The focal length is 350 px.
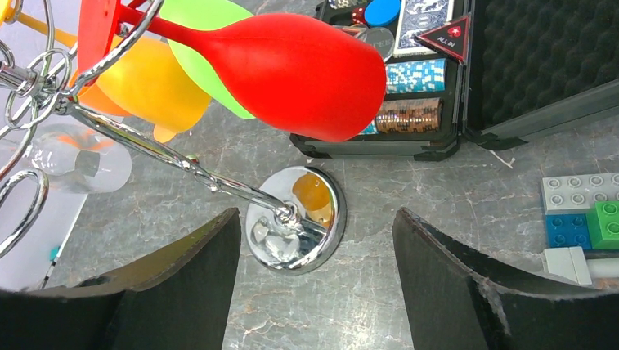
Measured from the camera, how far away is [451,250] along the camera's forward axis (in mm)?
95

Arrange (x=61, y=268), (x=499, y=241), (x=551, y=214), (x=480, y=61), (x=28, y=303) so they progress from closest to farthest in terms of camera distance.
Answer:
1. (x=28, y=303)
2. (x=551, y=214)
3. (x=499, y=241)
4. (x=480, y=61)
5. (x=61, y=268)

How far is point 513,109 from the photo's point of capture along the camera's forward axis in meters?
0.33

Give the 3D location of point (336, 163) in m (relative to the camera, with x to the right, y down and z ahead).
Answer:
(0.037, -0.016, 0.482)

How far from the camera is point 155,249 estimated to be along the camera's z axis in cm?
58.4

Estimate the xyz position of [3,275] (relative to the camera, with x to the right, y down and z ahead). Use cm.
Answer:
(-59.8, 19.6, 70.6)

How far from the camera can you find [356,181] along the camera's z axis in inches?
17.99

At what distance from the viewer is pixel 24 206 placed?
719 millimetres

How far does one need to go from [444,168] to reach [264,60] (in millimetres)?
286

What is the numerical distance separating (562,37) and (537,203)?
6.26 inches

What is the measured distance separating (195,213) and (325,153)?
247 millimetres

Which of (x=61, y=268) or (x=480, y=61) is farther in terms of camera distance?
(x=61, y=268)

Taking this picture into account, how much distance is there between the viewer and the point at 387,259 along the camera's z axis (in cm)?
40.3

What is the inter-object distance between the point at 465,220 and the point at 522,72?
0.16 metres

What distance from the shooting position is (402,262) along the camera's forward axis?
0.13 m

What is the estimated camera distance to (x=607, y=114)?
10.26 inches

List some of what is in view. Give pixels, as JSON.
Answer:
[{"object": "red glass", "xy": [293, 67]}]

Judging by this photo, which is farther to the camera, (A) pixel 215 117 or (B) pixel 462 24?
(A) pixel 215 117
